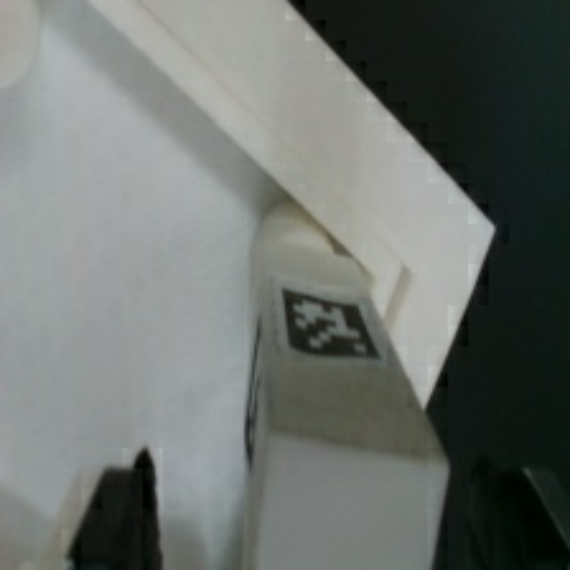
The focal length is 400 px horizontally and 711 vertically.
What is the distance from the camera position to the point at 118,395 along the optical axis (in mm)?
162

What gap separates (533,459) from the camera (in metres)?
0.19

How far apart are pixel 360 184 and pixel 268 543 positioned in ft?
0.25

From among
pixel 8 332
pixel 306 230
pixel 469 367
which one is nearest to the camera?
pixel 306 230

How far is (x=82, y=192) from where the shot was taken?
0.15m

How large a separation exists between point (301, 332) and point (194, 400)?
0.292 feet

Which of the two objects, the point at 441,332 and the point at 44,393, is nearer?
the point at 441,332

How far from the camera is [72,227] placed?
148mm

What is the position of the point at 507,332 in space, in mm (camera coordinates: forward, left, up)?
(173, -93, -12)

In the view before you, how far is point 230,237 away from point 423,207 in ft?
0.23

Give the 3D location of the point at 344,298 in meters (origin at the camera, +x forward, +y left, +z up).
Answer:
(0.107, -0.015, -0.003)

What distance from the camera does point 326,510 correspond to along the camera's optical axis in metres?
0.07

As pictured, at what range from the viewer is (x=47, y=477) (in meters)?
0.17

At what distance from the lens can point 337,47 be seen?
0.14m

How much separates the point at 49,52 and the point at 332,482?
12.9 cm

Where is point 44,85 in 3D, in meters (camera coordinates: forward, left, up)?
(0.138, 0.084, 0.038)

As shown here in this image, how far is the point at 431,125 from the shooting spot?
0.15 metres

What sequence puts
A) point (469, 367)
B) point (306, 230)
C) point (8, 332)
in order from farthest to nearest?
point (469, 367)
point (8, 332)
point (306, 230)

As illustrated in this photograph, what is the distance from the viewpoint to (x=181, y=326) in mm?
159

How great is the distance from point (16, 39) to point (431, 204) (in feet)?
0.46

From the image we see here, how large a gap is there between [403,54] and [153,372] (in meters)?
0.12

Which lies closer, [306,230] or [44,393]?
[306,230]

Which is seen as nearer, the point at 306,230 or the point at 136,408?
the point at 306,230
